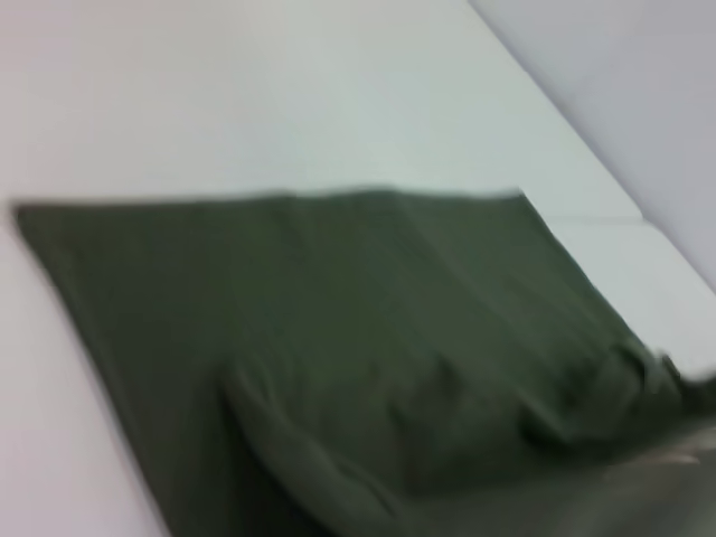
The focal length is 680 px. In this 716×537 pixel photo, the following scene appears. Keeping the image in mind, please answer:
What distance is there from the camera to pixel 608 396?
21.35 inches

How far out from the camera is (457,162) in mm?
691

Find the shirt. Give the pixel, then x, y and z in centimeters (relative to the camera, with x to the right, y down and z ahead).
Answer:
[336,324], at (-0.9, 3.4, 43.4)

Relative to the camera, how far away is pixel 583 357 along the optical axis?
0.570 meters

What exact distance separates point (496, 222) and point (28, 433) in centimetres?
46.9

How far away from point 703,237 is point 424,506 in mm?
643

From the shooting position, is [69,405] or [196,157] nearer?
[69,405]

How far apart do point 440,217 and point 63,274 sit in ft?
1.116

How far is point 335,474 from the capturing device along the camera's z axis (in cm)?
35.4

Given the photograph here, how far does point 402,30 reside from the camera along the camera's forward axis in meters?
0.858

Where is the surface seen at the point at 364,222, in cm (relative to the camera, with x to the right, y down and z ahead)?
(1.1, -3.9, 52.8)

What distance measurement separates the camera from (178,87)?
51.2 cm

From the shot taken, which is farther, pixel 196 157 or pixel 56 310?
pixel 196 157

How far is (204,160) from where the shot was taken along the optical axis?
47.2 centimetres

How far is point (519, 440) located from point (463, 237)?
202 mm

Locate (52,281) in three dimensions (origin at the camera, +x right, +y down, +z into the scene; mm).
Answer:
(-149, 5, 342)

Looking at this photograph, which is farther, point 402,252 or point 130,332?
point 402,252

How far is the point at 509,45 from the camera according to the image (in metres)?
1.036
